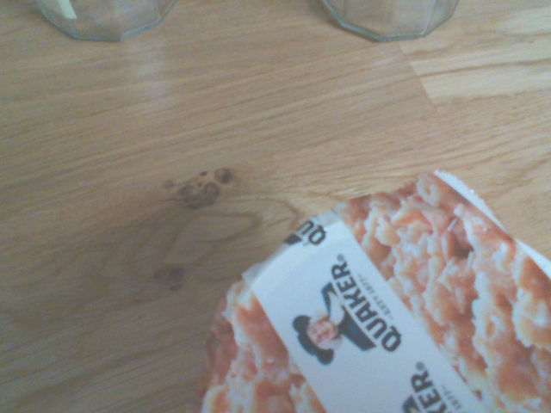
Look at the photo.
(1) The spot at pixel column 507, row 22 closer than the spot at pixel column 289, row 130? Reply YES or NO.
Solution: NO
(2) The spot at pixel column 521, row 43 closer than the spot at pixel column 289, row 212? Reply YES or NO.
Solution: NO
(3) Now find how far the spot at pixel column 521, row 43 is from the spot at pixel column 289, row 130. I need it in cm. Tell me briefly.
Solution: 12.1 cm or so.
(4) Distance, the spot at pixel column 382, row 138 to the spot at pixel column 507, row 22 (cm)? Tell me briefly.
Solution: Close to 9.7 cm.
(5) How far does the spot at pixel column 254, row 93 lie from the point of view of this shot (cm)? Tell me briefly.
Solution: The depth is 22.3 cm.
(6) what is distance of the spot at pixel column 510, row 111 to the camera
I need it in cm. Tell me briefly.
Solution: It's about 22.3 cm away.
